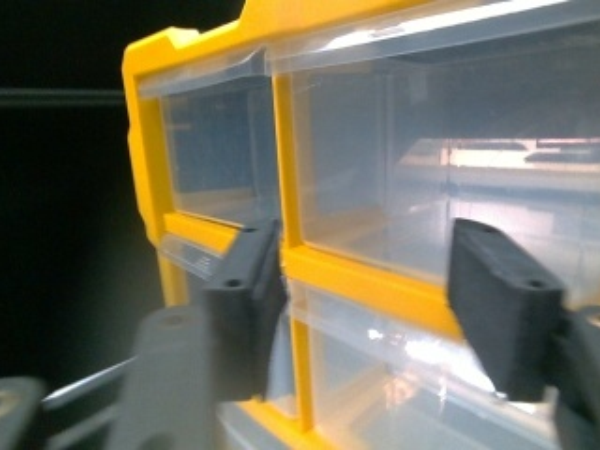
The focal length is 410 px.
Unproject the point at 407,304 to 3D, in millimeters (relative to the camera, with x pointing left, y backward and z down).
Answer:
(-35, -132, 26)

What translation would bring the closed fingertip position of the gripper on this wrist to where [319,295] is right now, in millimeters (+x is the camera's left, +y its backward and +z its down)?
(9, -52, 22)

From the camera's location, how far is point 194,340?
68mm

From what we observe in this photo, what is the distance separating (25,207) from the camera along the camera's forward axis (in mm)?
1071

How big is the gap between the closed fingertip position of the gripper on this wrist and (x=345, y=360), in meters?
0.084

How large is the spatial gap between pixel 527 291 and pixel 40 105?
126.6 centimetres

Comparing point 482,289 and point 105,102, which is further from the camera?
point 105,102

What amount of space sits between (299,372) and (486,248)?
0.132 metres

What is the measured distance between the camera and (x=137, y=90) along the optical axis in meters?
0.246

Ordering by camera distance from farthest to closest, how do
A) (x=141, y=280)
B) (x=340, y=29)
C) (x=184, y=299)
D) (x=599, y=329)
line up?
(x=141, y=280) > (x=184, y=299) > (x=340, y=29) > (x=599, y=329)

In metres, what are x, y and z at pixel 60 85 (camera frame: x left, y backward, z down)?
(0.621, -1.103, -0.365)

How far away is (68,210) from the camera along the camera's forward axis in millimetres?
1132

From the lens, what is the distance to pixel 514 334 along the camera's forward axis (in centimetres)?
6.8

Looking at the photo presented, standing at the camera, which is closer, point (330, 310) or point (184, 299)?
point (330, 310)

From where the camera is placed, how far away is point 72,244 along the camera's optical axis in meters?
1.143

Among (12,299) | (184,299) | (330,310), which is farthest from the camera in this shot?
(12,299)

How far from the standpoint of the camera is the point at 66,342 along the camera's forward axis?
114.5cm

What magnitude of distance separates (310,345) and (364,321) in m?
0.049

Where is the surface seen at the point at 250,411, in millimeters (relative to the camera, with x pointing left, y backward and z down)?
(27, -228, 104)

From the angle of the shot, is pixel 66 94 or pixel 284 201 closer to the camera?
pixel 284 201

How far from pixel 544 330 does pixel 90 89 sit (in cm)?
130.2

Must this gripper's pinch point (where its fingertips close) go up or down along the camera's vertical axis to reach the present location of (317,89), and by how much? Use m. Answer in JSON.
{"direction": "up", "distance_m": 0.061}

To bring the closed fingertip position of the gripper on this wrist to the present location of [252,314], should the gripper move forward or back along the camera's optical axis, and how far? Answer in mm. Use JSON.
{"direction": "back", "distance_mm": 33}

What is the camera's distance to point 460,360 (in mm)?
105

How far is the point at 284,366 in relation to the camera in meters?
0.203

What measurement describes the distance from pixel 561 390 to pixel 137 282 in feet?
4.333
